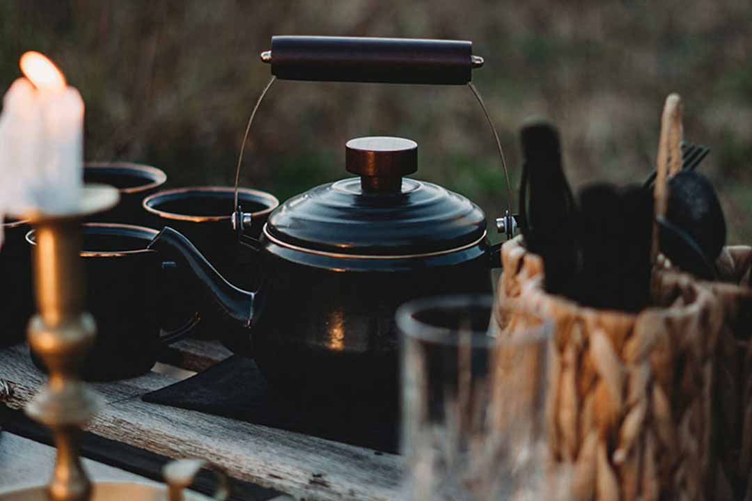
Query: How long do you think the teapot lid is?
Result: 13.2 centimetres.
Query: Report the depth value at the teapot lid.
Result: 94.2 centimetres.
Query: How wide is the dark ceramic cup seen at (124,300), for grasping purposes?
Result: 10.4 centimetres.
